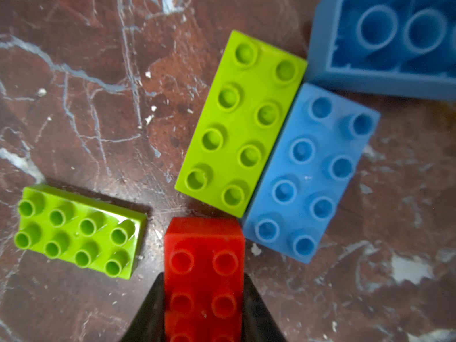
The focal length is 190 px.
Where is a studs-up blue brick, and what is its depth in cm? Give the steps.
Pixel: (329, 128)
Edges: (270, 157), (345, 189)
Span in pixels = √((345 − 270)² + (189 − 157)²) = 82 px
Actual span ≈ 3.2 cm
Depth = focal length × actual span / span in pixels = 190 × 3.2 / 82 = 7.4 cm
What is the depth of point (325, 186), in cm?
7.9
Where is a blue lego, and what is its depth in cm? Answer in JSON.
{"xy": [401, 46], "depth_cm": 7.0}
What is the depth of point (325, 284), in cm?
10.4
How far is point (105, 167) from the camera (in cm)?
10.5
